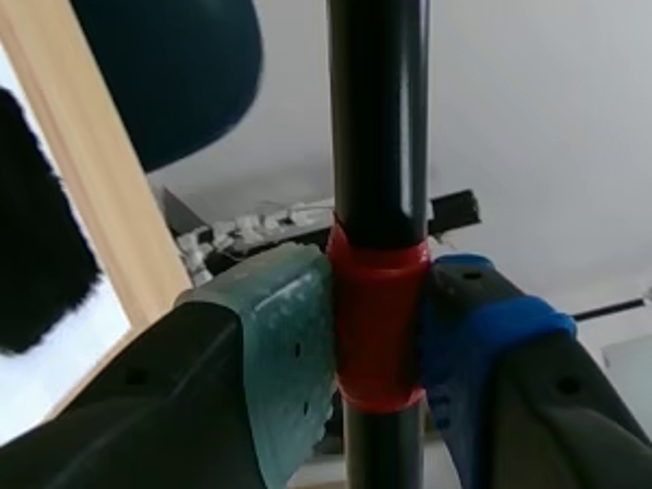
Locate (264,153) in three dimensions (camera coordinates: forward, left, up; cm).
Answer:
(223.6, 15.2, 23.3)

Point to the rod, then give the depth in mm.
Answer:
(374,27), 104 mm

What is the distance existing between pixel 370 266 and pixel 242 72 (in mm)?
613

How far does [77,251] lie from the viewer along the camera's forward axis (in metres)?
0.395

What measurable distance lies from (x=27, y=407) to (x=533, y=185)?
2.146 meters

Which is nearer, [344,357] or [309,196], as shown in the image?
[344,357]

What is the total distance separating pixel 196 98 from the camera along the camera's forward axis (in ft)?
2.294

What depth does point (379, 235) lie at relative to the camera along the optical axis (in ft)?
0.382

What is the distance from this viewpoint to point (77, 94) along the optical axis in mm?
587

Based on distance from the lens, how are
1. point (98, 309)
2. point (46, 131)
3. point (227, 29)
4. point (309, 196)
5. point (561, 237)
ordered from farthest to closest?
point (561, 237)
point (309, 196)
point (227, 29)
point (46, 131)
point (98, 309)

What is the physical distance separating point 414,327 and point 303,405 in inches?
0.75

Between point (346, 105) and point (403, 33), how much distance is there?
0.012 metres

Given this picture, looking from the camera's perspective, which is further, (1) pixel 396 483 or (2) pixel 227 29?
(2) pixel 227 29

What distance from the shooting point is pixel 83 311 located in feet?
1.275

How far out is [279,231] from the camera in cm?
211.3

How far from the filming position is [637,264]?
2.787 meters

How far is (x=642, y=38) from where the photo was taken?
1.887 meters

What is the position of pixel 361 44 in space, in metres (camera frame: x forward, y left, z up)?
(0.106, -0.005, 0.025)
